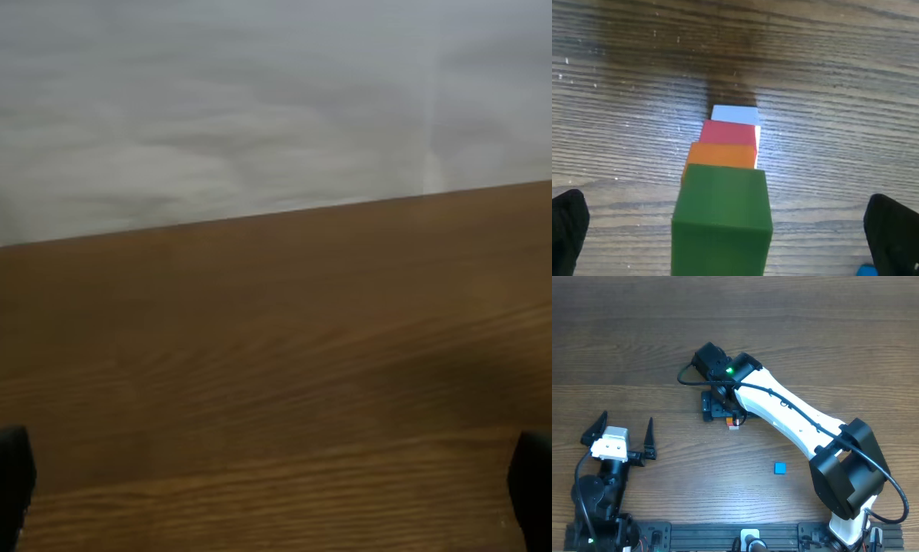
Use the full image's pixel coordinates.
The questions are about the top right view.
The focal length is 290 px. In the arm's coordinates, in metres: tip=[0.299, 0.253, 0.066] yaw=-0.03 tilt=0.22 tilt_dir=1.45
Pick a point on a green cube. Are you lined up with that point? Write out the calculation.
Green cube: pixel (722, 218)
Spot straight below the gripper: (727, 205)
Offset right in the image ≈ 0.000 m
Offset up in the image ≈ 0.011 m, after correcting for the viewing angle (in raw pixels, the point is below the landing spot)
Image right, in the arm's axes = (cos(yaw), sin(yaw)) = (cos(-0.03), sin(-0.03)) = (1.000, -0.030)
Image up, in the arm's axes = (-sin(yaw), cos(yaw)) = (0.030, 1.000)
Move = offset right × image right + offset up × image up = 0.000 × (1.000, -0.030) + 0.011 × (0.030, 1.000) = (0.000, 0.011) m
Goal = tip + move = (0.299, 0.253) + (0.000, 0.011) = (0.299, 0.264) m
Distance to move = √(0.000² + 0.011²) = 0.011 m
Lined up (within 0.02 m)? 0.011 < 0.02, so yes
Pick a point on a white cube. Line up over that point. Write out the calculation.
White cube: pixel (735, 114)
Spot straight below the gripper: (727, 205)
Offset right in the image ≈ 0.001 m
Offset up in the image ≈ 0.005 m
Image right, in the arm's axes = (cos(yaw), sin(yaw)) = (cos(-0.03), sin(-0.03)) = (1.000, -0.030)
Image up, in the arm's axes = (-sin(yaw), cos(yaw)) = (0.030, 1.000)
Move = offset right × image right + offset up × image up = 0.001 × (1.000, -0.030) + 0.005 × (0.030, 1.000) = (0.001, 0.005) m
Goal = tip + move = (0.299, 0.253) + (0.001, 0.005) = (0.300, 0.258) m
Distance to move = √(0.001² + 0.005²) = 0.005 m
Lined up before the move (within 0.02 m)? 0.005 < 0.02, so yes
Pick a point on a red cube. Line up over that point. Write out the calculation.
Red cube: pixel (730, 132)
Spot straight below the gripper: (727, 205)
Offset right in the image ≈ 0.000 m
Offset up in the image ≈ 0.008 m
Image right, in the arm's axes = (cos(yaw), sin(yaw)) = (cos(-0.03), sin(-0.03)) = (1.000, -0.030)
Image up, in the arm's axes = (-sin(yaw), cos(yaw)) = (0.030, 1.000)
Move = offset right × image right + offset up × image up = 0.000 × (1.000, -0.030) + 0.008 × (0.030, 1.000) = (0.000, 0.008) m
Goal = tip + move = (0.299, 0.253) + (0.000, 0.008) = (0.299, 0.261) m
Distance to move = √(0.000² + 0.008²) = 0.008 m
Lined up before the move (within 0.02 m)? 0.008 < 0.02, so yes
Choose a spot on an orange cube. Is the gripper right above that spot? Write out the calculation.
Orange cube: pixel (722, 155)
Spot straight below the gripper: (727, 205)
Offset right in the image ≈ -0.003 m
Offset up in the image ≈ 0.008 m
Image right, in the arm's axes = (cos(yaw), sin(yaw)) = (cos(-0.03), sin(-0.03)) = (1.000, -0.030)
Image up, in the arm's axes = (-sin(yaw), cos(yaw)) = (0.030, 1.000)
Move = offset right × image right + offset up × image up = -0.003 × (1.000, -0.030) + 0.008 × (0.030, 1.000) = (-0.003, 0.008) m
Goal = tip + move = (0.299, 0.253) + (-0.003, 0.008) = (0.296, 0.261) m
Distance to move = √((-0.003)² + 0.008²) = 0.009 m
Lined up (within 0.02 m)? 0.009 < 0.02, so yes
